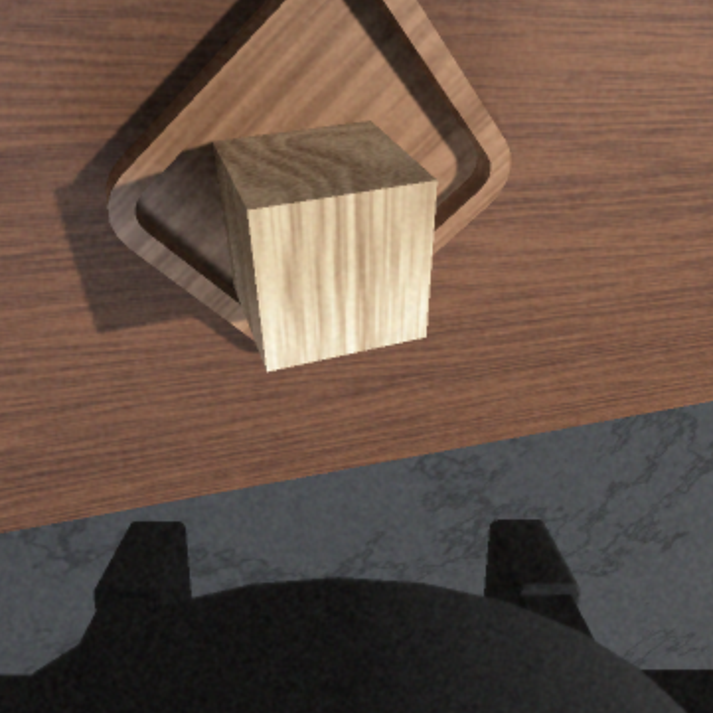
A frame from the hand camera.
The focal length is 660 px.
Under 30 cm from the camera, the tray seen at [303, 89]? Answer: Yes
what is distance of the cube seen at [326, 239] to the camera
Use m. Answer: 0.153 m
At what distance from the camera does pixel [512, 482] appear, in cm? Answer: 32.1 cm
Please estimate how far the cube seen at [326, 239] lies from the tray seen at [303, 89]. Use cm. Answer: 5.0 cm
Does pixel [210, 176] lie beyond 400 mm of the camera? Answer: No
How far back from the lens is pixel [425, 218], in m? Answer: 0.159 m
